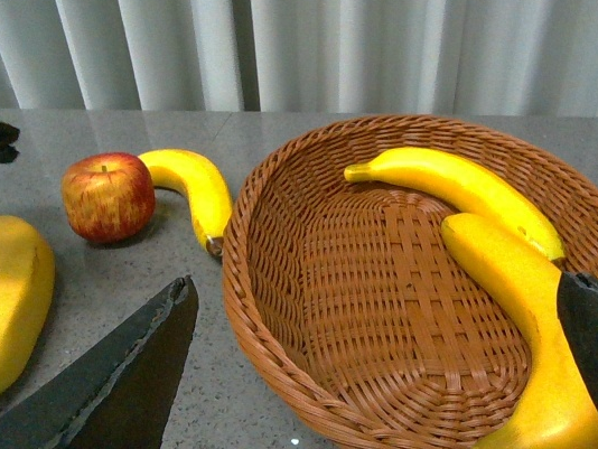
Give the vertical distance between the gripper's pointing direction and the banana @ <9, 306> in the hand-mounted camera view. Move 12.3 centimeters down.
Give the vertical distance between the gripper's pointing direction and the basket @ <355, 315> in the hand-mounted camera view. Move 14.3 centimeters down.
Give me the side offset to the apple, measured from the fingertips. 17.7 centimeters left.
So how far away from us is the banana @ <9, 306> in this picture? I'd say 26.2 centimeters.
